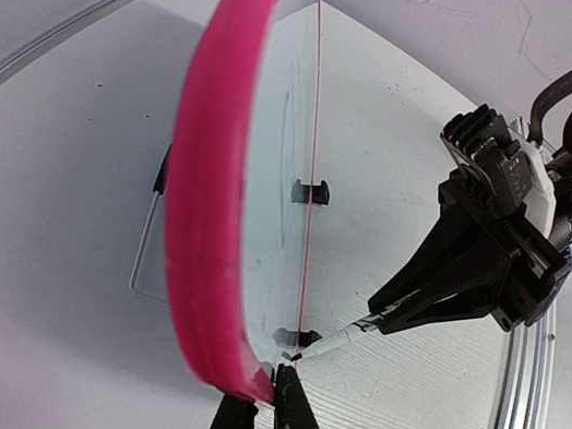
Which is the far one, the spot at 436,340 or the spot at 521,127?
The spot at 521,127.

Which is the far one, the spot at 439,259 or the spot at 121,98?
The spot at 121,98.

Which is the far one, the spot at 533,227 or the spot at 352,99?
The spot at 352,99.

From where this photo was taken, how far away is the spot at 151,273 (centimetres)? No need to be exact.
Approx. 30 cm.

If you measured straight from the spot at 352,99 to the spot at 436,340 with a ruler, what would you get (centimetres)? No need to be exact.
Approx. 34 cm.

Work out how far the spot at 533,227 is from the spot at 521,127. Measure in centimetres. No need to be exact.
Approx. 63 cm.

